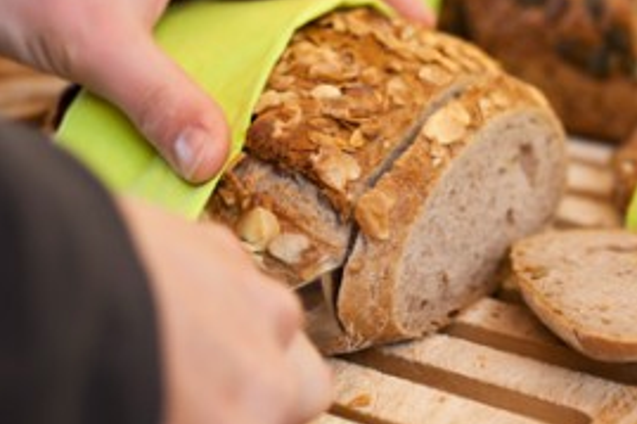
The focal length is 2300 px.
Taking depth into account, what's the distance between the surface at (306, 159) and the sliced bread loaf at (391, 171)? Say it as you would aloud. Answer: Four centimetres.
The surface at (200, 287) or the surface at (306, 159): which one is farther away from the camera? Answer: The surface at (306, 159).
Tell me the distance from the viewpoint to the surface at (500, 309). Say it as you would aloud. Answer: One hundred centimetres.
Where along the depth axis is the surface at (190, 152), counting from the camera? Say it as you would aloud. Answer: Ninety-four centimetres.
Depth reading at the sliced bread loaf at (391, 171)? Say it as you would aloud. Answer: Ninety-six centimetres.
